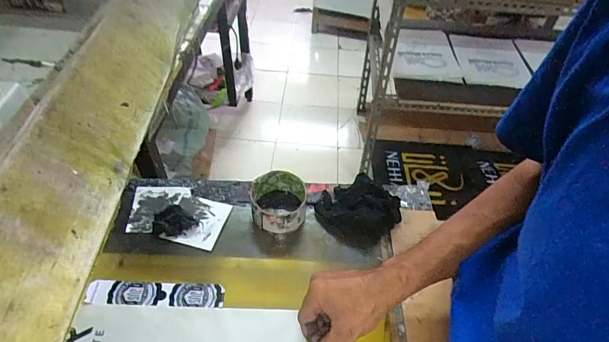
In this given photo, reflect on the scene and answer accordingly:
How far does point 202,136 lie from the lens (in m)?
1.533

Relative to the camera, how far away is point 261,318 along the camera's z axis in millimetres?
462

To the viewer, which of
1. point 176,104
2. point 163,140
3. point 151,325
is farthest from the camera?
point 176,104

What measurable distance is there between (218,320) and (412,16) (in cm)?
148.2

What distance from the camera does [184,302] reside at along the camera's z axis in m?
0.473

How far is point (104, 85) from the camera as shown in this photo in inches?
6.24

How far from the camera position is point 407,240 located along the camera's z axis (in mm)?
553

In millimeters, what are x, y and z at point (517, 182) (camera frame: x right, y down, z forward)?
(230, 13, 408)

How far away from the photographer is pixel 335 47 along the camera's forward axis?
2270 mm

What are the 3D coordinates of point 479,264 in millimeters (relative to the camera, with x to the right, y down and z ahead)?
(183, 98, 396)

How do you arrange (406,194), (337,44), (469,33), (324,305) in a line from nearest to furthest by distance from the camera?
(324,305)
(406,194)
(469,33)
(337,44)

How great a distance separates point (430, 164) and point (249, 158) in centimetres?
81.6

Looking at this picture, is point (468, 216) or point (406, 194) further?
point (406, 194)

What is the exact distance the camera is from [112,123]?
0.502 feet

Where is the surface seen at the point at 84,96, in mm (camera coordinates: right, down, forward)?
(-86, -29, 148)

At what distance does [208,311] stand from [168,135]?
93.0 cm

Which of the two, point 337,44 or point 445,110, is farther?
point 337,44

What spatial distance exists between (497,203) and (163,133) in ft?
3.578

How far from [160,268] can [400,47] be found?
124.1cm

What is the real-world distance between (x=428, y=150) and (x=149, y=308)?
4.986ft

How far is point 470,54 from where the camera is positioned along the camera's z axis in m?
1.461

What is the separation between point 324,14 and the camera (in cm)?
220.5

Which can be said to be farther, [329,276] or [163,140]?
[163,140]
